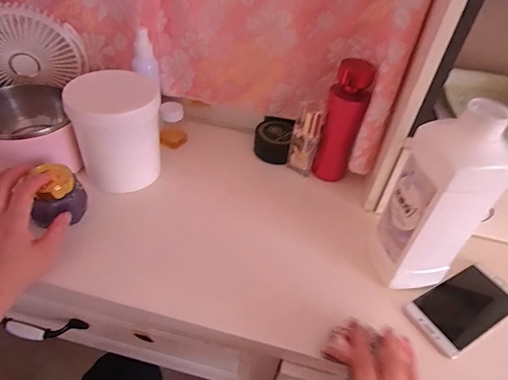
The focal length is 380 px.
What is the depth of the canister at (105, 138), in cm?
54.0
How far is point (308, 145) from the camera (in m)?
0.582
